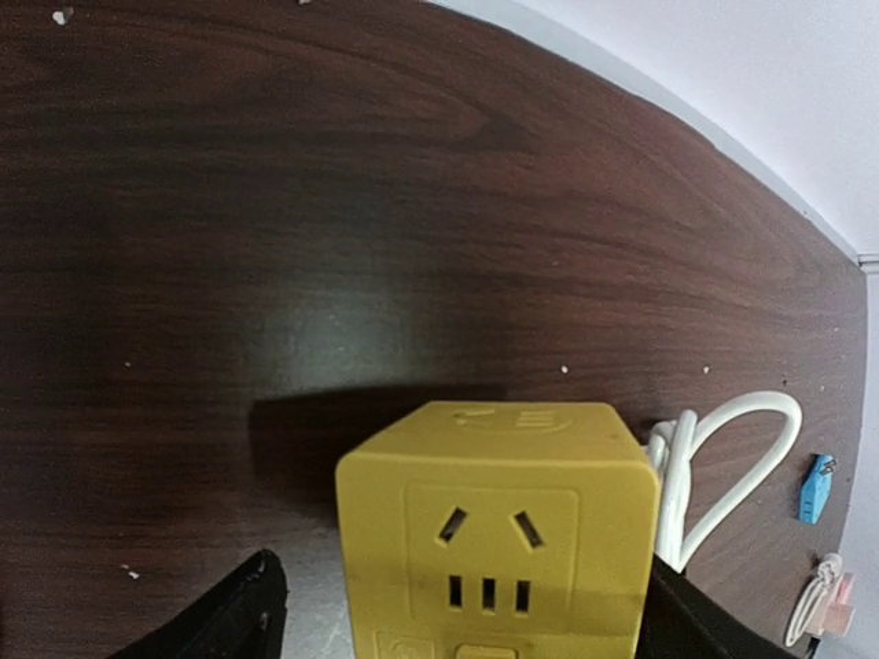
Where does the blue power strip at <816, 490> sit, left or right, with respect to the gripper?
Right.
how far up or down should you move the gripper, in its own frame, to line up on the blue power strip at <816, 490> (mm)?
185 mm down.
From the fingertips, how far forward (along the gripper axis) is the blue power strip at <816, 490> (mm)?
190 mm.
